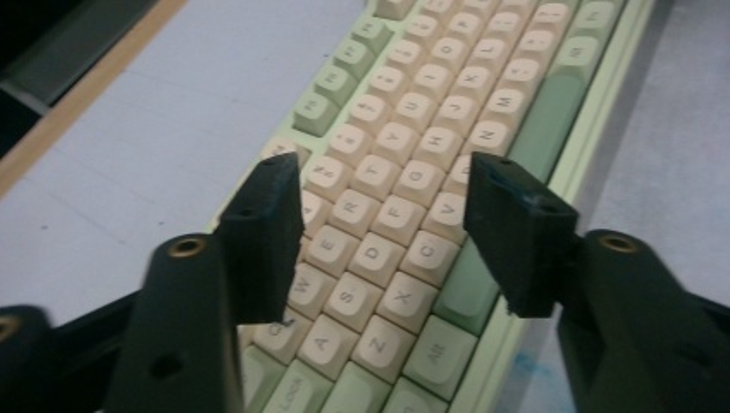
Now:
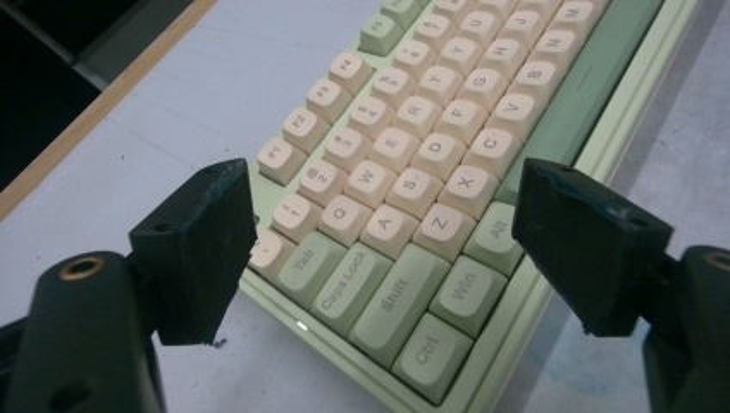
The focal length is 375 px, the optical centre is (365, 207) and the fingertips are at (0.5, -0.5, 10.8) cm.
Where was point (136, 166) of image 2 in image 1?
[62, 238]
